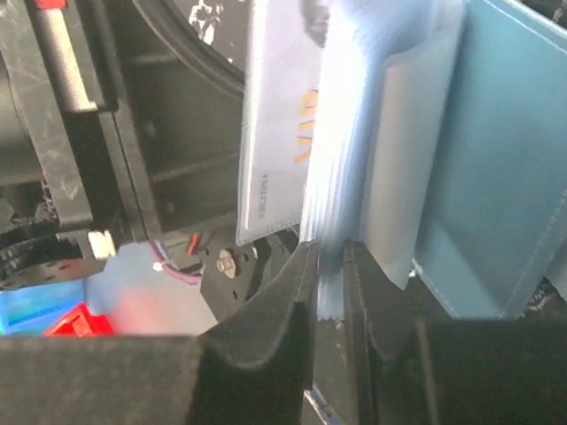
How far left/right must the TCP travel to sit in line with the grey-white credit card @ (281, 114)? (in mm)
left: 9
How far past the fingertips, in the pointing direction, is the grey-white credit card @ (281, 114)? (in mm)
34
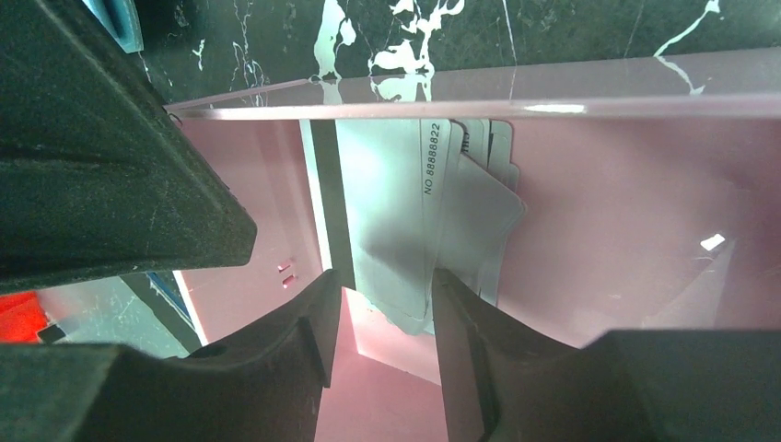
How far left/right must the TCP travel to sit in line with the tray @ (599, 230)? (in mm)
right: 72
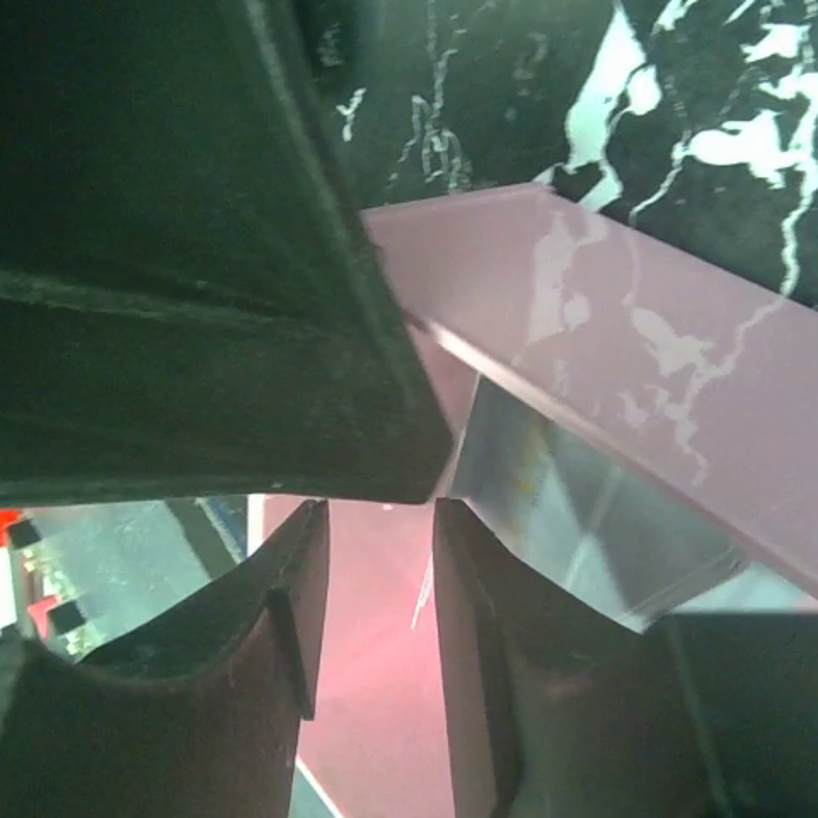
How far left/right must the TCP travel to sit in line with the shiny grey card @ (570, 503)? (in mm)
right: 55
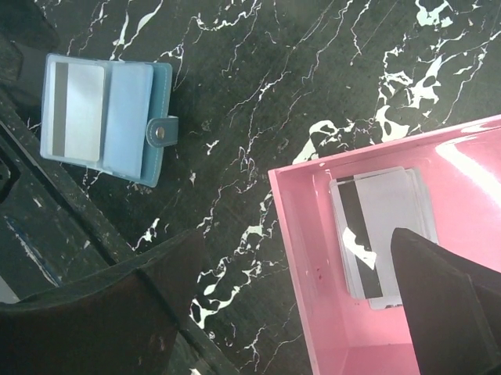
How far left/right must the TCP travel to sit in line with the credit cards @ (380, 230)? (in mm)
right: 64
